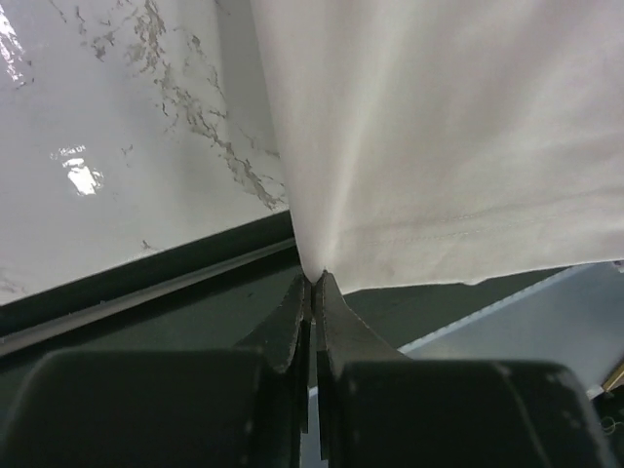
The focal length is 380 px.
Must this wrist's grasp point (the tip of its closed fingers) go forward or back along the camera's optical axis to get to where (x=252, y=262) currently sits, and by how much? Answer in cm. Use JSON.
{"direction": "forward", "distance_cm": 3.6}

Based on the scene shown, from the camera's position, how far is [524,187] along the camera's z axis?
0.565 feet

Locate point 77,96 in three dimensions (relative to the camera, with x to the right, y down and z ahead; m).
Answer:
(-0.074, -0.043, 0.117)

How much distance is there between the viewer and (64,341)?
6.52 inches

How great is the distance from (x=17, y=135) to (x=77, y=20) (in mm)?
40

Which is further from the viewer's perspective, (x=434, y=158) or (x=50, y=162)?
(x=434, y=158)

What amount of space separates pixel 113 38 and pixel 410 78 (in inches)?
3.87

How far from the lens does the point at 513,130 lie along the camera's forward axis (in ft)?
0.527

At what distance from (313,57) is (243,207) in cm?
6.8

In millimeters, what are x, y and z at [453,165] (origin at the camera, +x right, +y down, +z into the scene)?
(58, -30, 163)

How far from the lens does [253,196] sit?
163 millimetres

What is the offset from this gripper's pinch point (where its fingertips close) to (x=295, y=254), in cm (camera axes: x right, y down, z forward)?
(-0.9, -0.9, 4.5)

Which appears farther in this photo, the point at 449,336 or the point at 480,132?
the point at 449,336

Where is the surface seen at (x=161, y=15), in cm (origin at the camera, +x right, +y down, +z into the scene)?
(-4.7, -6.6, 11.4)

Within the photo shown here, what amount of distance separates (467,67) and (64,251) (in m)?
0.167

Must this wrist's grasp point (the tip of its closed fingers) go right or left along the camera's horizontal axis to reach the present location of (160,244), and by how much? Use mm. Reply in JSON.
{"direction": "left", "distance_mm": 64}

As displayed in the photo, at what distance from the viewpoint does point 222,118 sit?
0.139 meters

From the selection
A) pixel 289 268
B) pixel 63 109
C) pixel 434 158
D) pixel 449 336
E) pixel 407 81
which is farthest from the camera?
pixel 449 336

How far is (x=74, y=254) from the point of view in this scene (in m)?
0.146

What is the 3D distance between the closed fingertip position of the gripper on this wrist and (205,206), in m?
0.055

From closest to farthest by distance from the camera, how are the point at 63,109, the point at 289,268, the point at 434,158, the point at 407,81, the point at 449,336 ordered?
the point at 63,109
the point at 407,81
the point at 434,158
the point at 289,268
the point at 449,336

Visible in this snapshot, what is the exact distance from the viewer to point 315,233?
146 mm

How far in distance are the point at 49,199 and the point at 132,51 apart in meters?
0.058

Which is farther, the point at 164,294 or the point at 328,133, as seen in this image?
the point at 164,294

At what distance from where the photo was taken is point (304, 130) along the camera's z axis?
133 millimetres

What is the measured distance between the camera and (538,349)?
16.73 inches
